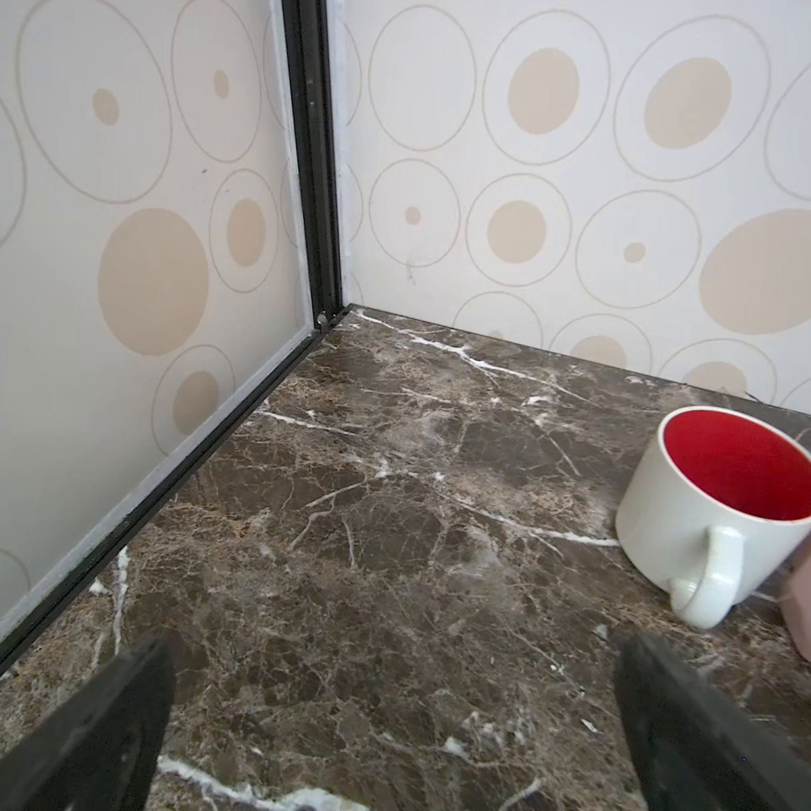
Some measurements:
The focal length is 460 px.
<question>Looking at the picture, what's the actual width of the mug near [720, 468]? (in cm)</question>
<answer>11.1</answer>
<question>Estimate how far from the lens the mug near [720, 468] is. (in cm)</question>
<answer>29.1</answer>
